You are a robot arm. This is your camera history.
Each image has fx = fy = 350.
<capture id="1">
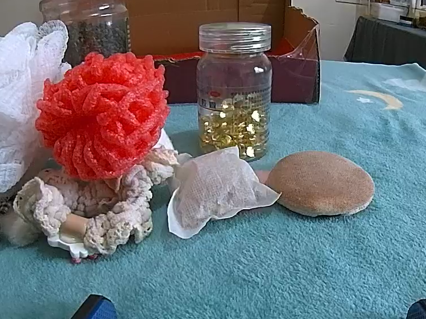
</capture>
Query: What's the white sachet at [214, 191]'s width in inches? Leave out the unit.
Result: 1.7
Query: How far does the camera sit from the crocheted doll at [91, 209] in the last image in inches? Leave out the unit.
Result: 5.6
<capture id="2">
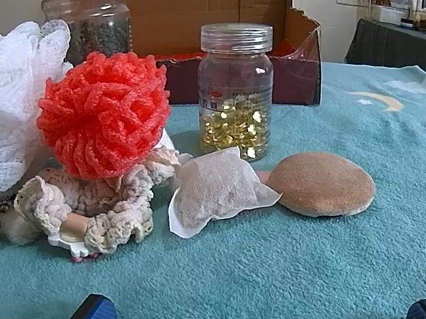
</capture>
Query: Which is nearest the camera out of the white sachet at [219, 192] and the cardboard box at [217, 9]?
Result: white sachet
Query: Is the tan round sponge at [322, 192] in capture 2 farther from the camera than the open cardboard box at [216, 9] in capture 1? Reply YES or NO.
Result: NO.
